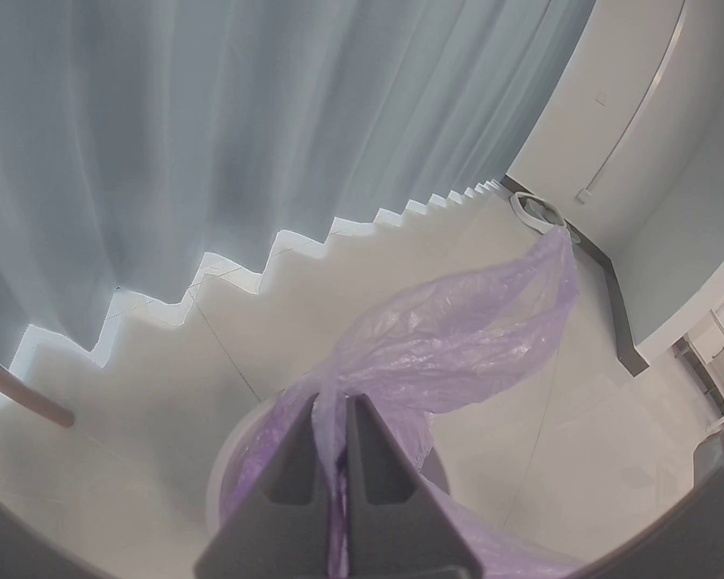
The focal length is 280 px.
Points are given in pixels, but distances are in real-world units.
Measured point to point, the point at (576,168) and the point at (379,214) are 63.7 inches apart.
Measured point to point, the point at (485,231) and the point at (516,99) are 25.0 inches apart.
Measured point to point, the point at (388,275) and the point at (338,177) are 13.0 inches apart.
